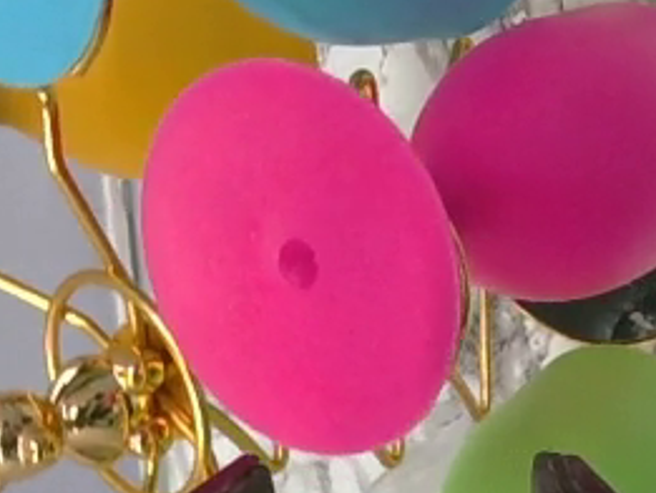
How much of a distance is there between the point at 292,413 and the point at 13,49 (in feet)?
0.357

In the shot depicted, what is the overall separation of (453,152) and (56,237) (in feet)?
1.784

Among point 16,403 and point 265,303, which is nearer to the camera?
point 265,303

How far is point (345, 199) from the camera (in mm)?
170

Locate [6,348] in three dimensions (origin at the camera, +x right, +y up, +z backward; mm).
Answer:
(-225, -73, -723)

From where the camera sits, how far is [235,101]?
178mm

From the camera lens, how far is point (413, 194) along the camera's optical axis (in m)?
0.165

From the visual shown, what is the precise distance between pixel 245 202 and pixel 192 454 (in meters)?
0.109

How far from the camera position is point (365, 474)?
0.640 m

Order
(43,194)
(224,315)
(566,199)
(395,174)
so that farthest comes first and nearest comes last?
(43,194), (566,199), (224,315), (395,174)

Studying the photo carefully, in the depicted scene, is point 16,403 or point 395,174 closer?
point 395,174

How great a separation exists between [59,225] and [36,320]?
71 mm

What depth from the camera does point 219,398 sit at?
7.73 inches

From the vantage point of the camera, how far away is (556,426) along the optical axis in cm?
29.8

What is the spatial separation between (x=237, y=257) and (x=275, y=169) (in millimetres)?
19

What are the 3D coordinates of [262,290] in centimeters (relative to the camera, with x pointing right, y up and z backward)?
(-1.2, -0.8, -18.3)

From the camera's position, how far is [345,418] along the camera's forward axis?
7.17 inches

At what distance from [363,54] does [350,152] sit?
40.6 cm

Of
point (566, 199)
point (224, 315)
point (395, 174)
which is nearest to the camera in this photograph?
point (395, 174)

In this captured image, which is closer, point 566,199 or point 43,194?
point 566,199

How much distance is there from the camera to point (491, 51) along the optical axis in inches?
10.15

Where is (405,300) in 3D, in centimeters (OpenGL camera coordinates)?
(1.4, -0.9, -16.9)

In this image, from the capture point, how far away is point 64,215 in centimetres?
74.1
